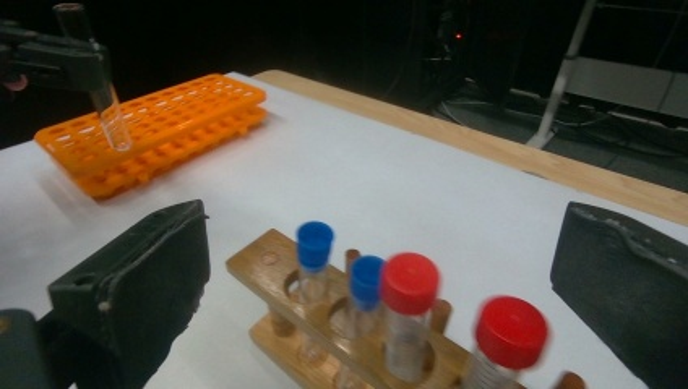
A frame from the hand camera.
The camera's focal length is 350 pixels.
Which is farther away in this picture, point 349,357 or point 604,245? Answer: Point 349,357 is further away.
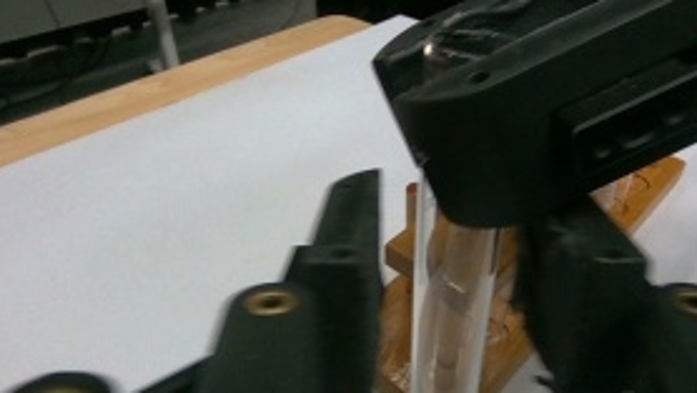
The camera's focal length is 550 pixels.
Which is farther away in this picture, point 61,103 or point 229,349? Answer: Point 61,103 is further away.
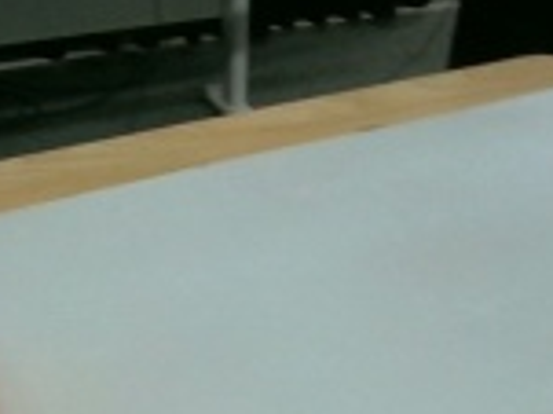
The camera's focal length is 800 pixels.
Which is farther away in this picture, point 71,320 or point 82,133? Answer: Point 82,133 is further away.
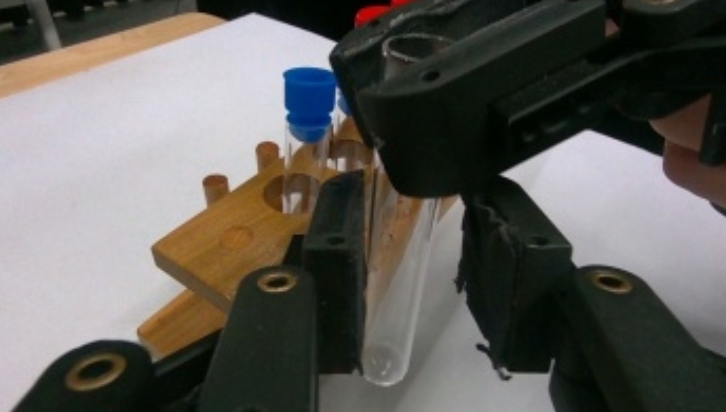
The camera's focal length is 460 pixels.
Which is farther away in this picture, point 591,406 or point 81,328? Answer: Point 81,328 is further away.
